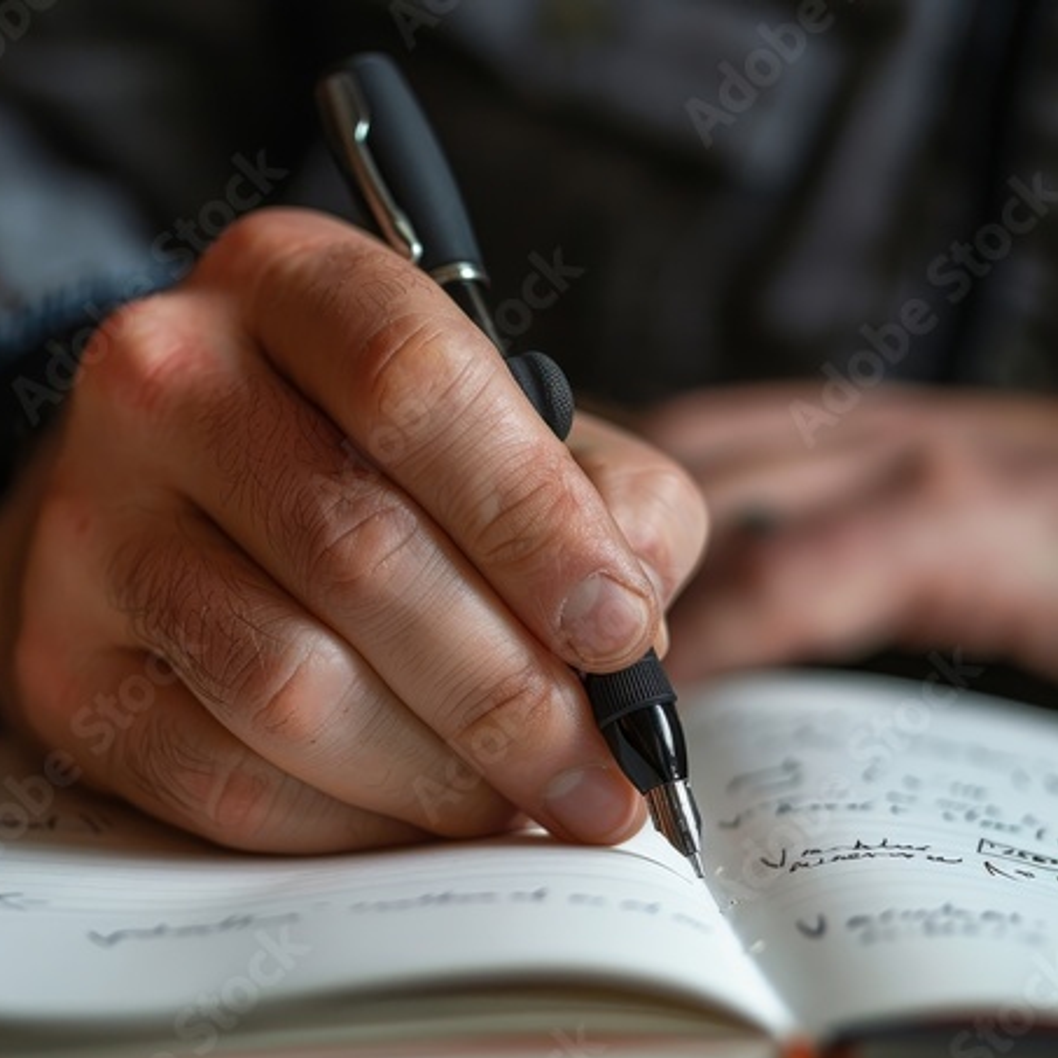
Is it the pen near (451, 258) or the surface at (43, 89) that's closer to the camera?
pen near (451, 258)
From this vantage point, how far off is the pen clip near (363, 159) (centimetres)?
33.9
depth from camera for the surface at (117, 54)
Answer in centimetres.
49.9
